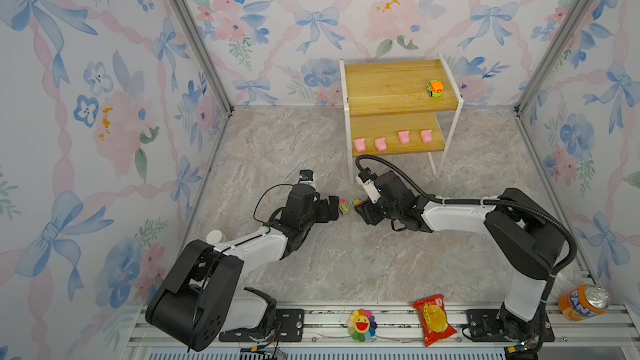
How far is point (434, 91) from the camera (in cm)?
76.9
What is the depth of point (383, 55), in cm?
108.0
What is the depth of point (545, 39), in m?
1.021
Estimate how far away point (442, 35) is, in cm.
101.8
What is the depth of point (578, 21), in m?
0.931
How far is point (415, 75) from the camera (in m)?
0.845
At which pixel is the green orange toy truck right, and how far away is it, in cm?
(435, 87), 76.7 cm
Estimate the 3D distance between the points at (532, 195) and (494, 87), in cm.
43.0
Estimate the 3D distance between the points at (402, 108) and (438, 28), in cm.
39.2
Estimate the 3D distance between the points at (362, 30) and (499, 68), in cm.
52.3
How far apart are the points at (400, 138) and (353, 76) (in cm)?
22.9
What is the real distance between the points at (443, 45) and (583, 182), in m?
0.607
